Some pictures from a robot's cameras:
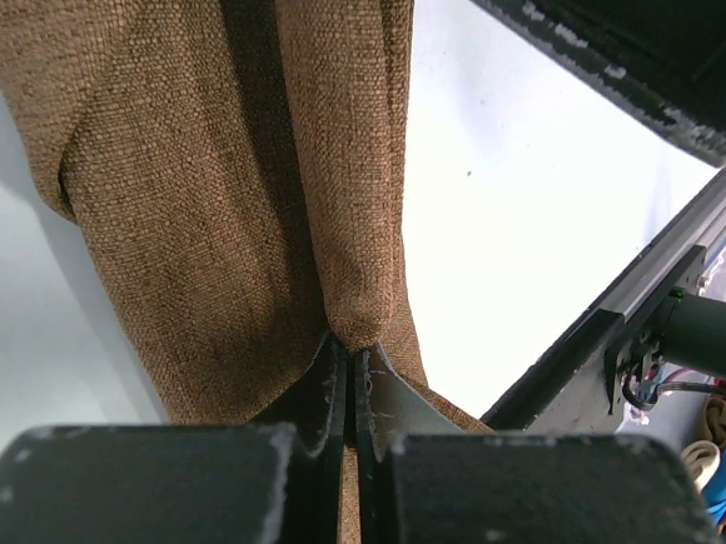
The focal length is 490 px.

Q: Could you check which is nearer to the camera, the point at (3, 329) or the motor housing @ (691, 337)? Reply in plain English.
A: the point at (3, 329)
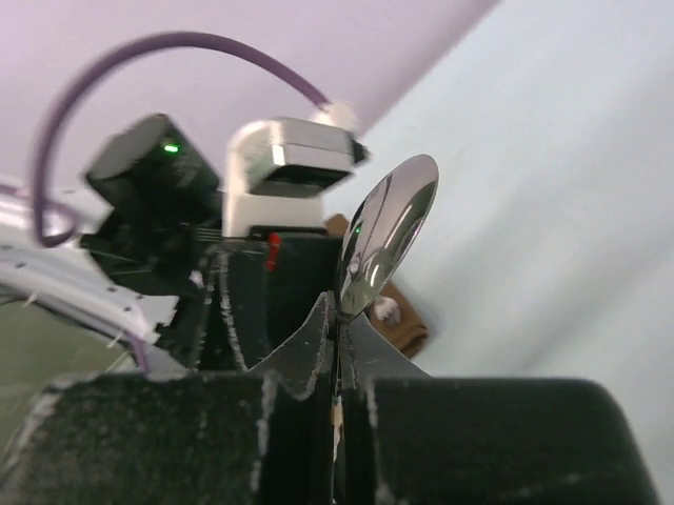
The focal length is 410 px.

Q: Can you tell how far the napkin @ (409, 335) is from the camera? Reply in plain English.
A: I'd say 41.2 centimetres.
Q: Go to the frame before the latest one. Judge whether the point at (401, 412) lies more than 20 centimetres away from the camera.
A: no
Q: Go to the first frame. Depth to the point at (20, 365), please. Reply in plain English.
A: It's roughly 10.1 centimetres from the lens.
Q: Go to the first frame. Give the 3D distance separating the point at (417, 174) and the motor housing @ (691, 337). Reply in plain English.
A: Roughly 34.1 centimetres in a straight line.
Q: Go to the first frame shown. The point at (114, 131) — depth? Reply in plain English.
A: About 9.1 centimetres.
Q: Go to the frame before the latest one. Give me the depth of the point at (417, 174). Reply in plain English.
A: It's roughly 17.6 centimetres from the lens.
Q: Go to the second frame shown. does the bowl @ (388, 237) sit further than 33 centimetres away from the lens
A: no
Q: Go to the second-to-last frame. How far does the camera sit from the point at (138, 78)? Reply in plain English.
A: Roughly 9.0 centimetres.
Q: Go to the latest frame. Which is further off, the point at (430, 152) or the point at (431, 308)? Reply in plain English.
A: The point at (430, 152) is more distant.
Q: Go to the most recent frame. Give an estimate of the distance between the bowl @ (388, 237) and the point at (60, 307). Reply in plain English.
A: Straight line: 73.3 centimetres.
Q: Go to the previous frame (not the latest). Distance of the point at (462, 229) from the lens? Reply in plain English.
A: The camera is 20.4 centimetres from the point at (462, 229).
